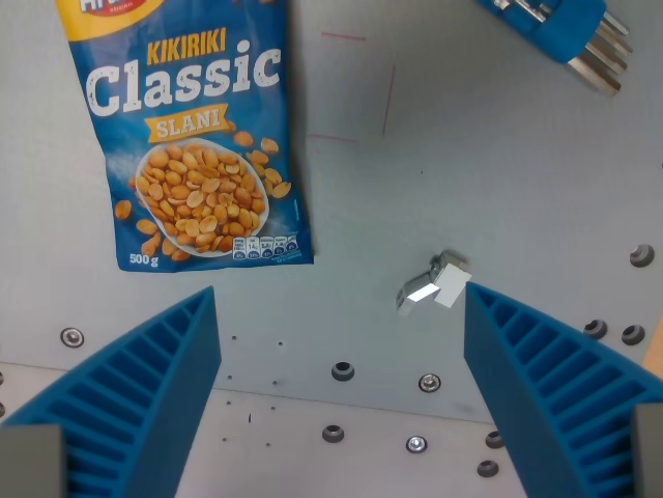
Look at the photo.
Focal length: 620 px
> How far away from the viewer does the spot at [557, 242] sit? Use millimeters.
460
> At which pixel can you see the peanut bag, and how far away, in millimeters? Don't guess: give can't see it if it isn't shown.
[192, 135], 398 millimeters
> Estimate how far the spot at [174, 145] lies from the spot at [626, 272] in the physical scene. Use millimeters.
337
